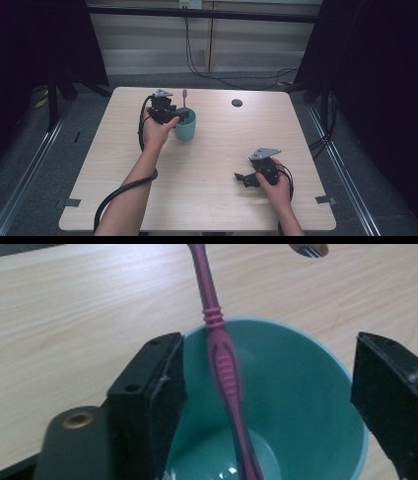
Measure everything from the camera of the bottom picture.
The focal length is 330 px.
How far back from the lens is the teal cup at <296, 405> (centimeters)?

Roughly 17.2 cm

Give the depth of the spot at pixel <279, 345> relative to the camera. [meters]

Roughly 0.156 m

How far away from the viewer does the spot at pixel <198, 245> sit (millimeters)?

Roughly 132 mm

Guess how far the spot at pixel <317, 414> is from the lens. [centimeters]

Roughly 15.9 cm

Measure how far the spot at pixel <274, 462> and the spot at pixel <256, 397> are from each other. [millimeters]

Roughly 50 mm

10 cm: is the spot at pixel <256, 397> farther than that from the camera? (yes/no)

Yes

